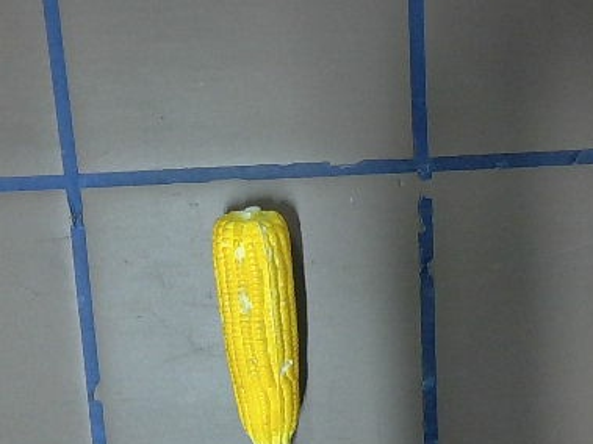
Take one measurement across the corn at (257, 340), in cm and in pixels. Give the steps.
True span ≈ 4.6 cm
Edge pixels: (226, 344), (296, 337)
Span in pixels = sqrt((296 - 226)^2 + (344 - 337)^2) = 70 px
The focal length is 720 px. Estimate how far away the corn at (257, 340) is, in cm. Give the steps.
Depth = focal length * true span / span in pixels = 720 * 4.6 / 70 = 47.3 cm
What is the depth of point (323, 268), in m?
0.50
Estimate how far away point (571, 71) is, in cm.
47.7
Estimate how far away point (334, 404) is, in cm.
52.1
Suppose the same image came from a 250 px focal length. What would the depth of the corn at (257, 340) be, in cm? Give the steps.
Depth = focal length * true span / span in pixels = 250 * 4.6 / 70 = 16.4 cm
